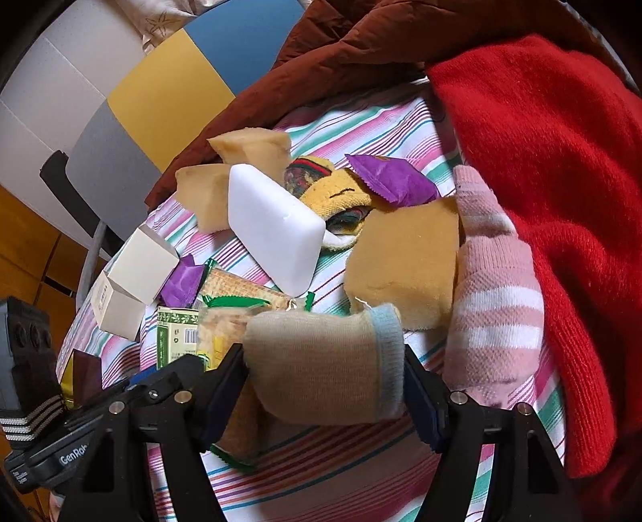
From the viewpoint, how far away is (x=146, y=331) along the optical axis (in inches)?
8.59

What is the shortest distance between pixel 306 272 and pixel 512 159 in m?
0.15

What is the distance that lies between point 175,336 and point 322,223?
11.8 centimetres

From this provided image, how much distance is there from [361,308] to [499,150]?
130 millimetres

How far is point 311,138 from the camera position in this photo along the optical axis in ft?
0.82

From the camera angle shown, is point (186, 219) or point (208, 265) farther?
point (186, 219)

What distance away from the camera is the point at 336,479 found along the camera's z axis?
0.10 metres

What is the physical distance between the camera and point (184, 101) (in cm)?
56.6

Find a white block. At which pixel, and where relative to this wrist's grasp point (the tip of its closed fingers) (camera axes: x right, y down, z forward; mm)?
(273, 225), offset (-29, -70, 16)

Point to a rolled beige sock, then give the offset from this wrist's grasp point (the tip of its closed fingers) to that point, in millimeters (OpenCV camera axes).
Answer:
[325,366], offset (1, -3, -35)

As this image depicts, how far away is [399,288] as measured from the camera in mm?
111

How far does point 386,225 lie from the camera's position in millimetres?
130

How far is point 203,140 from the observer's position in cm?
26.7

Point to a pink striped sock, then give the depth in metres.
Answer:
(494, 297), 0.077 metres

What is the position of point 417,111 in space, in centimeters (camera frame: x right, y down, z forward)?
(10.1, -17.5, 19.5)

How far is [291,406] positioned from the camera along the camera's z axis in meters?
0.10

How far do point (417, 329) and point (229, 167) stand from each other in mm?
188

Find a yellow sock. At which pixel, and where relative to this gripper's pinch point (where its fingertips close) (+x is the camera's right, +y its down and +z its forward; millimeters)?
[337, 197], offset (10, -89, 19)

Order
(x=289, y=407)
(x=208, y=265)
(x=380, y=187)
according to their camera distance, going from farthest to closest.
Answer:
(x=208, y=265) > (x=380, y=187) > (x=289, y=407)

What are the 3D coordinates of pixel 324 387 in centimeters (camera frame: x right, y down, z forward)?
(0.2, 4.3, 9.4)

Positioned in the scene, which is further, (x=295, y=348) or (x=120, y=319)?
(x=120, y=319)
